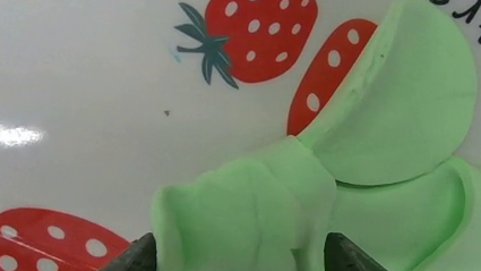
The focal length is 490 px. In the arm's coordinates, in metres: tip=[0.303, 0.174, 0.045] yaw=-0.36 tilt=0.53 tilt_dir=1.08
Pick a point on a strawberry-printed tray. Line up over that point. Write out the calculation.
Strawberry-printed tray: pixel (42, 56)
Going straight down, the gripper lands at: (244, 246)
Error right in the image ≈ -0.062 m
Error up in the image ≈ 0.054 m
Image right, in the arm's axes = (cos(yaw), sin(yaw)) = (cos(-0.36), sin(-0.36)) = (0.936, -0.352)
Image up, in the arm's axes = (-sin(yaw), cos(yaw)) = (0.352, 0.936)
Move = error right × image right + error up × image up = -0.062 × (0.936, -0.352) + 0.054 × (0.352, 0.936) = (-0.039, 0.072) m
Goal = tip + move = (0.303, 0.174) + (-0.039, 0.072) = (0.264, 0.246) m
Distance to move = √((-0.039)² + 0.072²) = 0.082 m
Lined up to begin with (within 0.02 m)? 0.082 ≥ 0.02, so no
